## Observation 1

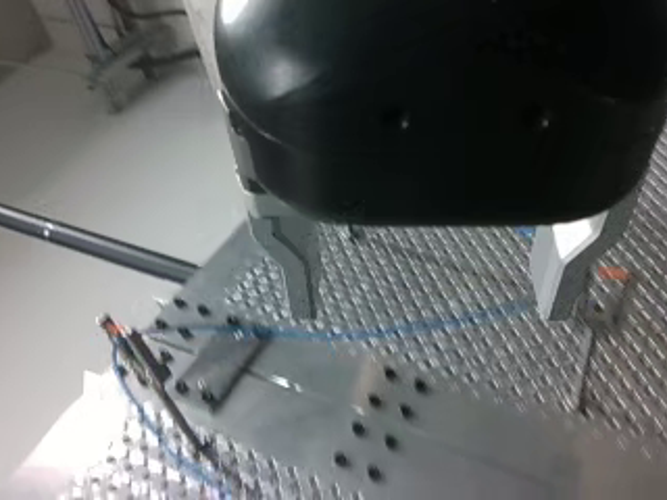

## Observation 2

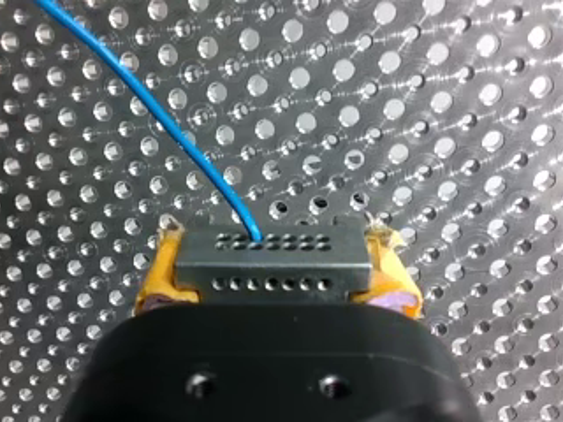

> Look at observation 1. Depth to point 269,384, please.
576 millimetres
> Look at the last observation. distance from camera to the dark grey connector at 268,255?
111 millimetres
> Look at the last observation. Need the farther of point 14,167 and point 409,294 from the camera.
Point 14,167
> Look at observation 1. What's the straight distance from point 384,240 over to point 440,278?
85 millimetres
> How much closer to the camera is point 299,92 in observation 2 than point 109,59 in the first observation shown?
2003 millimetres
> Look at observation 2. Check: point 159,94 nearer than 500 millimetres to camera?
Yes
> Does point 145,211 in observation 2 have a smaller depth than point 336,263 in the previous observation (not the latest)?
Yes
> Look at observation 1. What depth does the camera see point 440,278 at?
633 millimetres
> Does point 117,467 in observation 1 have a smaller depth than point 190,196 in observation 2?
No
